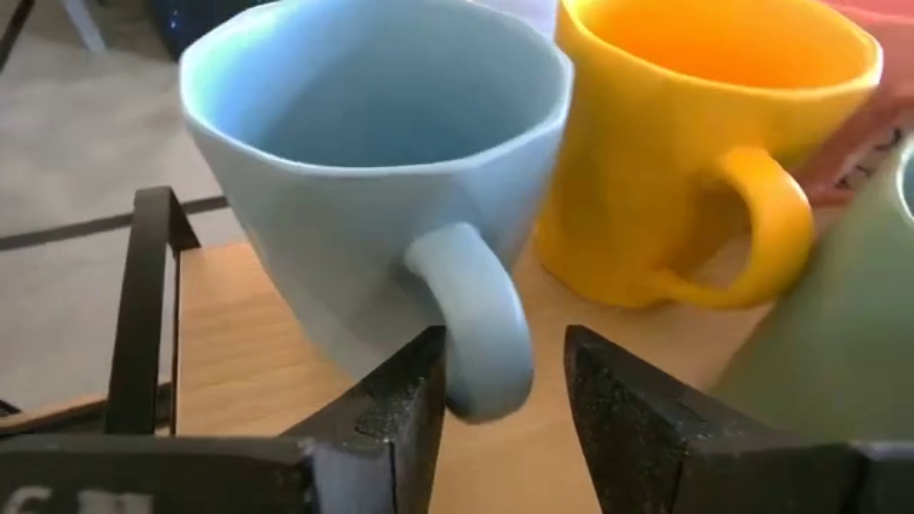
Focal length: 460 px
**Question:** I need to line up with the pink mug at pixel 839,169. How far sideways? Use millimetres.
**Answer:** 137 millimeters to the right

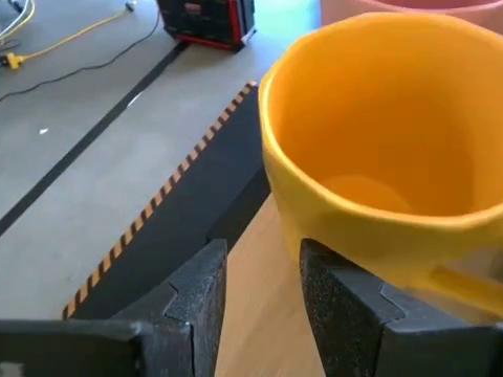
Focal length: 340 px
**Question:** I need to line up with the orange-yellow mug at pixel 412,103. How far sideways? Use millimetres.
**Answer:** 62 millimeters to the right

